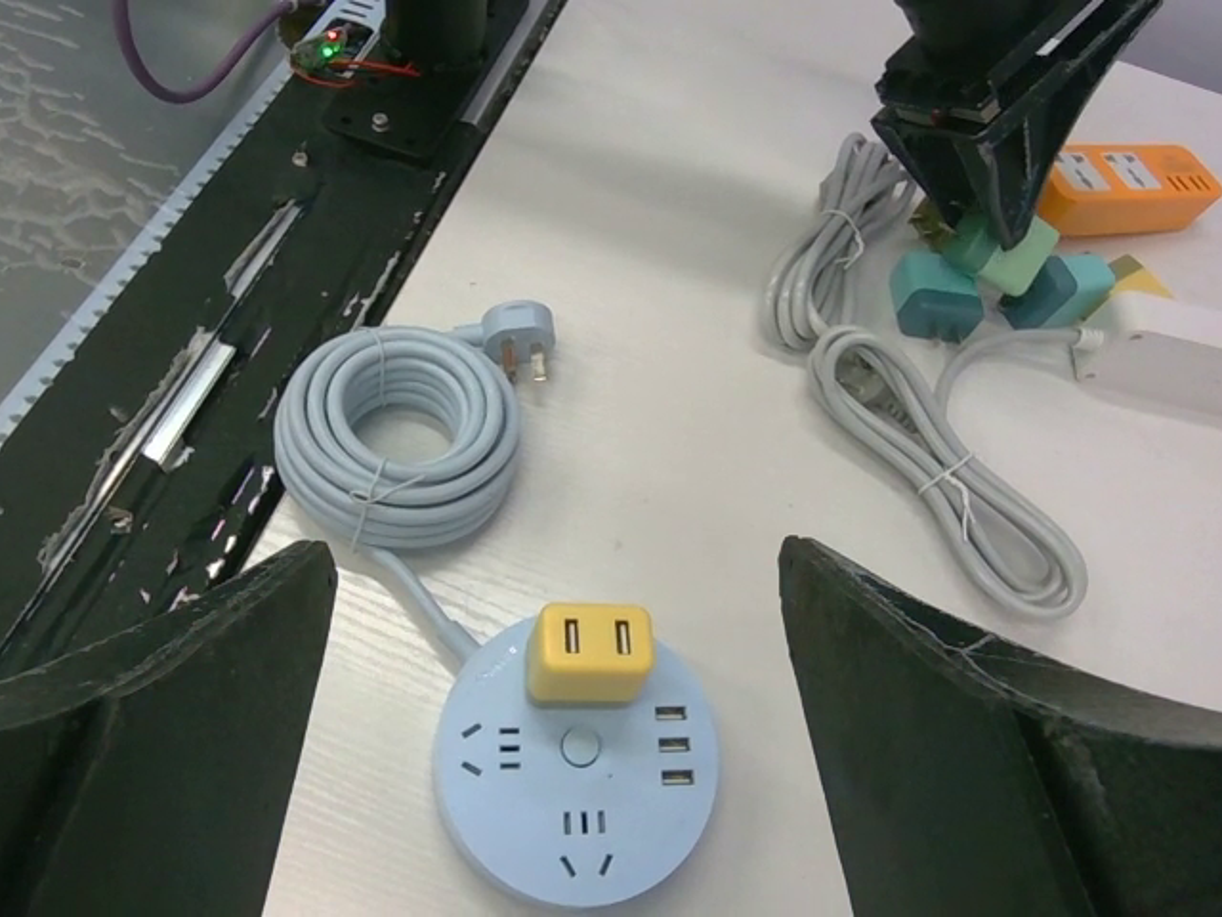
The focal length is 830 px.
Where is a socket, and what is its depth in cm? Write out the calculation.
Location: (573, 784)
Endpoints: (433, 743), (715, 792)
Size in pixels = √((715 - 433)² + (792 - 743)²) = 286 px
Actual size ≈ 10.7 cm
Distance = focal length × actual size / size in pixels = 830 × 10.7 / 286 = 31.1 cm
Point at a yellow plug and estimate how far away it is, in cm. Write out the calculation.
Location: (590, 650)
Endpoints: (527, 654), (653, 654)
Size in pixels = 653 - 527 = 126 px
Actual size ≈ 4.3 cm
Distance = focal length × actual size / size in pixels = 830 × 4.3 / 126 = 28.3 cm
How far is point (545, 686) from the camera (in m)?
0.291
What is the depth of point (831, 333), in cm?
41.4
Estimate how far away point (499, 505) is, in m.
0.375
